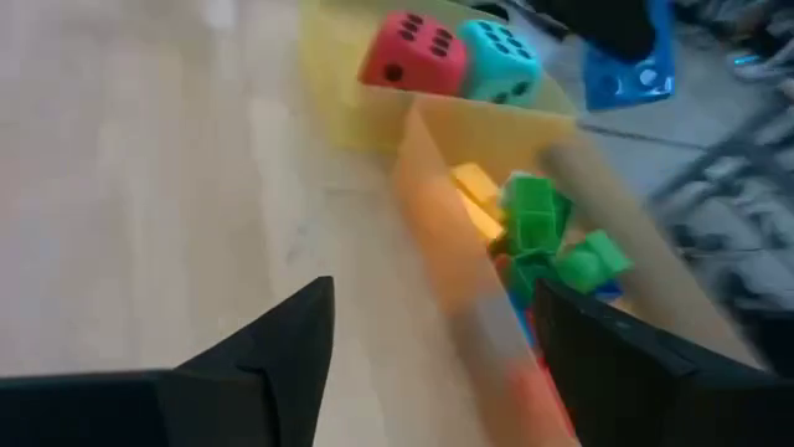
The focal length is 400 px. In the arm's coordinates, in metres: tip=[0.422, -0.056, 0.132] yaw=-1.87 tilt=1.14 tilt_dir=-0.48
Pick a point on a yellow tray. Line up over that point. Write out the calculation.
Yellow tray: pixel (362, 111)
Spot straight below the gripper: (325, 430)
Error right in the image ~ -0.010 m (as if seen from straight overhead; perspective puts the point's pixel right of the landing spot)
Error up in the image ~ 0.215 m
Image right, in the arm's axes = (cos(yaw), sin(yaw)) = (cos(-1.87), sin(-1.87)) = (-0.295, -0.956)
Image up, in the arm's axes = (-sin(yaw), cos(yaw)) = (0.956, -0.295)
Move = error right * image right + error up * image up = -0.010 * (-0.295, -0.956) + 0.215 * (0.956, -0.295) = (0.208, -0.054) m
Goal = tip + move = (0.422, -0.056) + (0.208, -0.054) = (0.630, -0.110) m
Distance to move = sqrt(0.208**2 + (-0.054)**2) = 0.215 m
Already lined up (within 0.02 m)? 0.215 >= 0.02, so no
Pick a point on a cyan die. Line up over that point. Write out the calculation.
Cyan die: pixel (503, 73)
Spot straight below the gripper: (325, 430)
Error right in the image ~ 0.099 m
Error up in the image ~ 0.271 m
Image right, in the arm's axes = (cos(yaw), sin(yaw)) = (cos(-1.87), sin(-1.87)) = (-0.295, -0.956)
Image up, in the arm's axes = (-sin(yaw), cos(yaw)) = (0.956, -0.295)
Move = error right * image right + error up * image up = 0.099 * (-0.295, -0.956) + 0.271 * (0.956, -0.295) = (0.230, -0.175) m
Goal = tip + move = (0.422, -0.056) + (0.230, -0.175) = (0.652, -0.231) m
Distance to move = sqrt(0.230**2 + (-0.175)**2) = 0.289 m
Already lined up (within 0.02 m)? 0.289 >= 0.02, so no
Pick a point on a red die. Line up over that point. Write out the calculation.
Red die: pixel (414, 61)
Spot straight below the gripper: (325, 430)
Error right in the image ~ 0.020 m
Error up in the image ~ 0.248 m
Image right, in the arm's axes = (cos(yaw), sin(yaw)) = (cos(-1.87), sin(-1.87)) = (-0.295, -0.956)
Image up, in the arm's axes = (-sin(yaw), cos(yaw)) = (0.956, -0.295)
Move = error right * image right + error up * image up = 0.020 * (-0.295, -0.956) + 0.248 * (0.956, -0.295) = (0.231, -0.092) m
Goal = tip + move = (0.422, -0.056) + (0.231, -0.092) = (0.653, -0.148) m
Distance to move = sqrt(0.231**2 + (-0.092)**2) = 0.249 m
Already lined up (within 0.02 m)? 0.249 >= 0.02, so no
